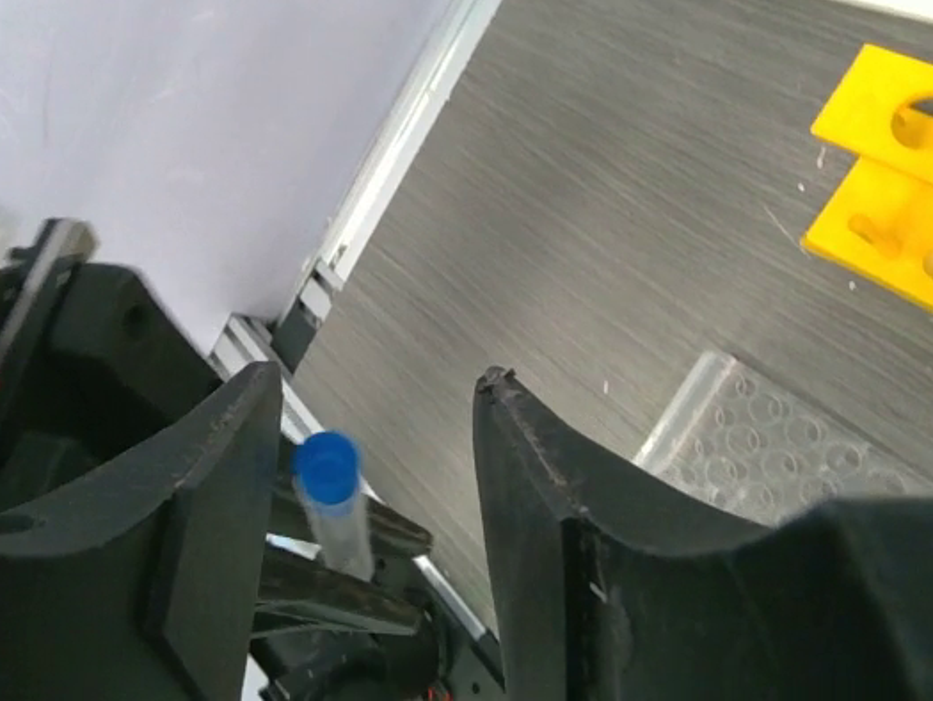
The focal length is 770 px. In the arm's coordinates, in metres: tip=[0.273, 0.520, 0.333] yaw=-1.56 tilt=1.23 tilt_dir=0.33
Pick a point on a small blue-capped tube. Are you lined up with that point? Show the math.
Small blue-capped tube: at (326, 461)
Spot straight below the gripper: (792, 431)
Gap right in the picture ~ -0.010 m
Gap up in the picture ~ -0.016 m
Picture right, in the arm's axes = (cos(yaw), sin(yaw)) = (cos(-1.56), sin(-1.56)) = (0.011, -1.000)
Picture up, in the arm's axes = (-sin(yaw), cos(yaw)) = (1.000, 0.011)
Move = gap right * picture right + gap up * picture up = -0.010 * (0.011, -1.000) + (-0.016) * (1.000, 0.011) = (-0.016, 0.010) m
Target = tip + move = (0.273, 0.520) + (-0.016, 0.010) = (0.257, 0.530) m
Distance to move = sqrt((-0.016)**2 + 0.010**2) = 0.019 m
Lined up (within 0.02 m)? 0.019 < 0.02, so yes
